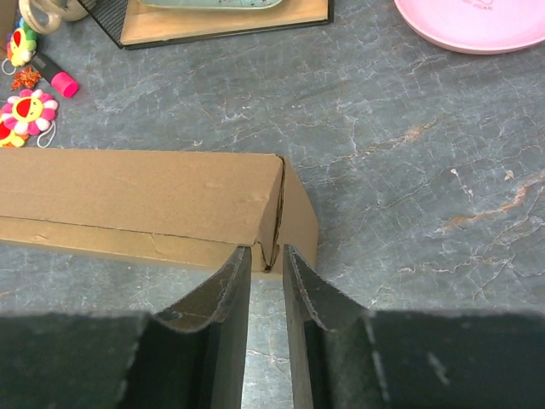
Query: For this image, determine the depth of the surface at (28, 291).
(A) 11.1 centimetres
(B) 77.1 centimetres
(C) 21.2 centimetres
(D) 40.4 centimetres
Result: D
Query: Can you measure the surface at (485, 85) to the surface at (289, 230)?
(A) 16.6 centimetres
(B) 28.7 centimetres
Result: B
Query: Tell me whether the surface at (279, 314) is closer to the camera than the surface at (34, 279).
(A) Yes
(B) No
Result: A
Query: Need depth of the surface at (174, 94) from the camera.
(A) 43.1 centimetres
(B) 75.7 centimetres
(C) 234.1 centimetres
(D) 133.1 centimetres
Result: A
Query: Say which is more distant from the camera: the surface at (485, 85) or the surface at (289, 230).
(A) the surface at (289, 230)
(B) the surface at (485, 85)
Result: B
